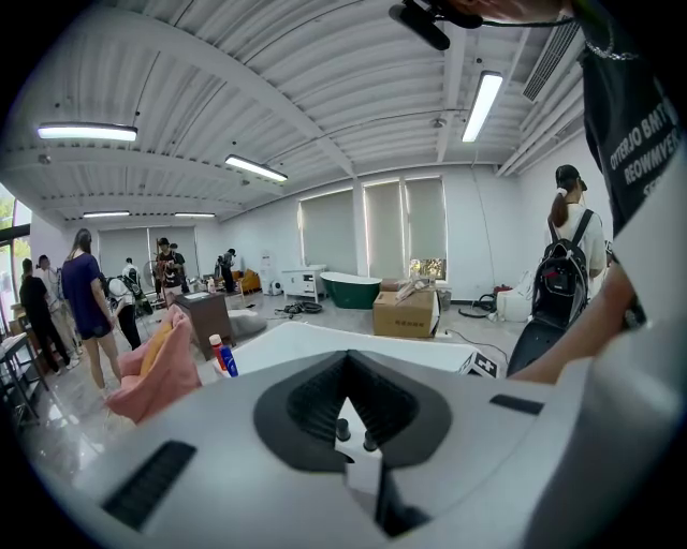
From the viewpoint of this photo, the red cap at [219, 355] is 0.67 metres away.
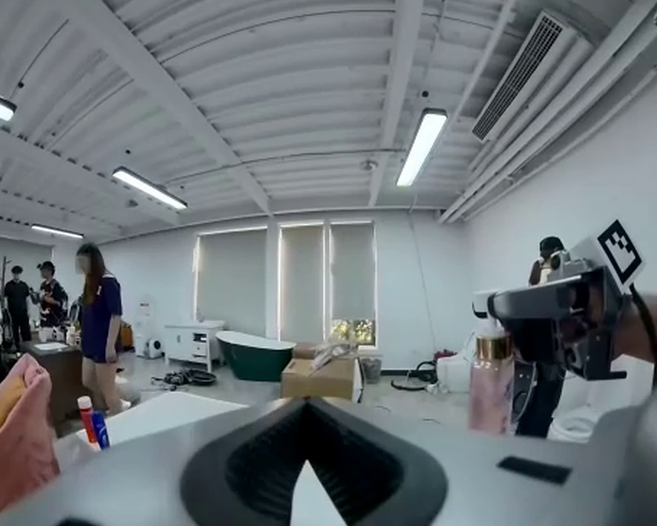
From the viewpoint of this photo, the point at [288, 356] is 2.73 metres away.
